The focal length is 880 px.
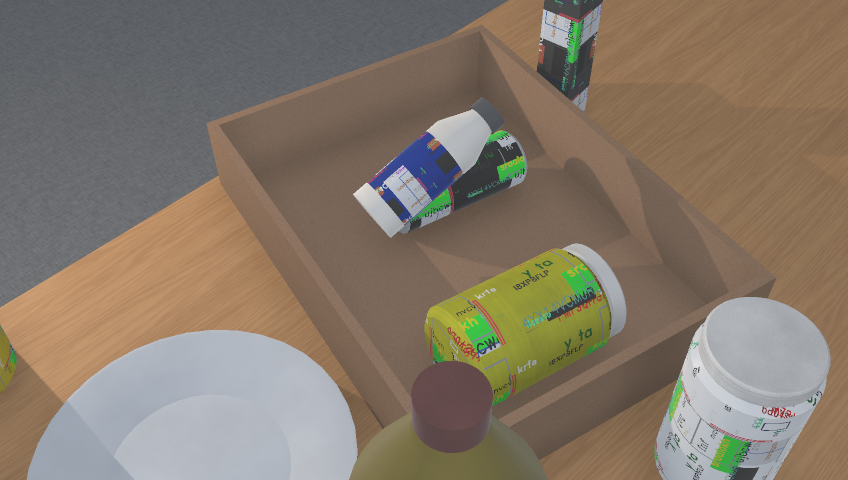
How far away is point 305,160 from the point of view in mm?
872

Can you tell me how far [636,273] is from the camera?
77.0 cm

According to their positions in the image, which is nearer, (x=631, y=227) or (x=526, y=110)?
(x=631, y=227)

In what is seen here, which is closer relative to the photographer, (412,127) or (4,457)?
(4,457)

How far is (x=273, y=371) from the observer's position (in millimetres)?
688

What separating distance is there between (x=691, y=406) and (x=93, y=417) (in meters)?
0.429

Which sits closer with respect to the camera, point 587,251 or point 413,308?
point 587,251

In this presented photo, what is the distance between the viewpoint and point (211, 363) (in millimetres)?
695

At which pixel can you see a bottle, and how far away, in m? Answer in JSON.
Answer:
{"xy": [428, 166], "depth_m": 0.719}

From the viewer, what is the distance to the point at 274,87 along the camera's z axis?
1940 mm

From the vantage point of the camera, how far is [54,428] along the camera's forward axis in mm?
646

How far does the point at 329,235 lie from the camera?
2.632 ft

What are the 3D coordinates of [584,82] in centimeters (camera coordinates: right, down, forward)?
(15.9, -15.6, 87.8)

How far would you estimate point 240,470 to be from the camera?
0.641 meters

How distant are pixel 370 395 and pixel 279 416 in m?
0.072

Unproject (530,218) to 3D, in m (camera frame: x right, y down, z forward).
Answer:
(0.098, -0.020, 0.816)

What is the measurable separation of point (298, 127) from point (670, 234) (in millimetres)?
360

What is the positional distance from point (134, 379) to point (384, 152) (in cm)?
33.3
